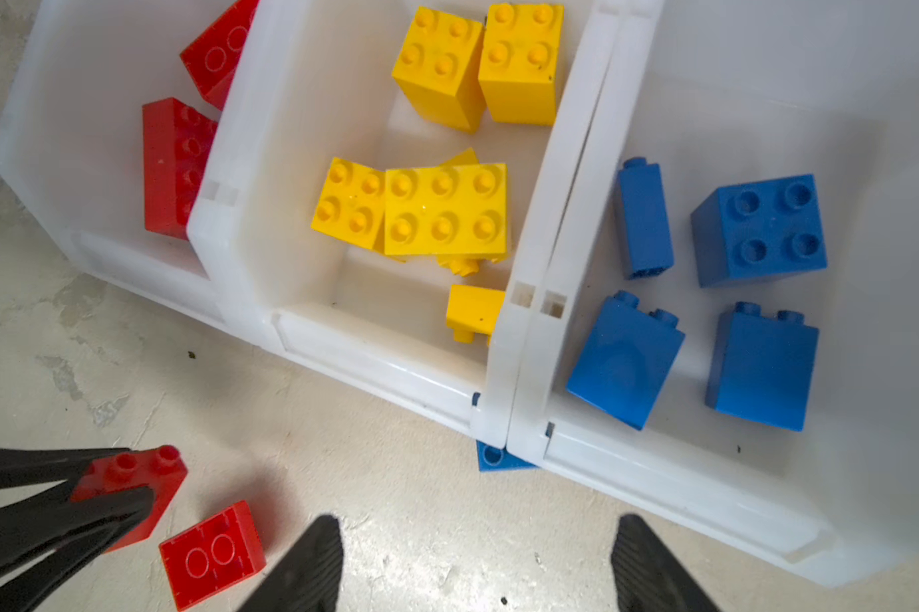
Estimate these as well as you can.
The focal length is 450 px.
<question>If the blue lego brick at <758, 223> were moved halfway toward the red lego at <213, 555>, would it then be left of the red lego at <213, 555> in the camera's view?</question>
<answer>no</answer>
<question>Picture this frame reflected across its vertical center line. On which side of the blue lego brick at <758, 223>, right or left, does the red lego at <213, 555> land?</question>
<answer>right</answer>
<question>If a scanner read this picture from top to bottom, which of the red lego at <213, 555> or the blue lego brick at <758, 223> would get scanned last?</question>
<answer>the red lego</answer>
<question>Laying a cloth over one half of the frame, right or left, which half leaves the blue wedged brick at <638, 195> uncovered?</question>
<answer>left</answer>
